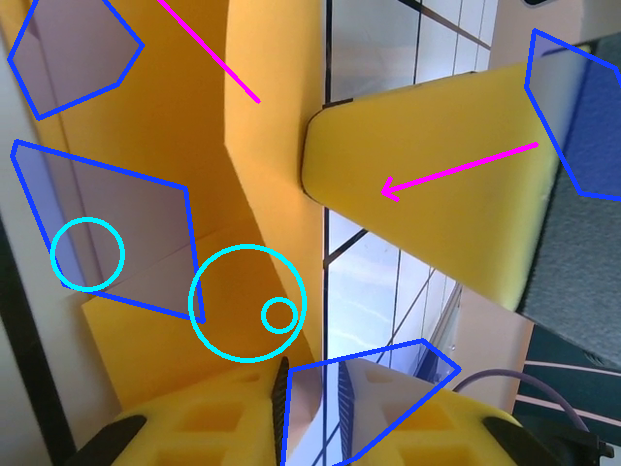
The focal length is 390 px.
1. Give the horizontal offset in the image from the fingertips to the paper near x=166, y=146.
Left 2.9 centimeters.
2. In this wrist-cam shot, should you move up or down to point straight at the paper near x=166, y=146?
Up.
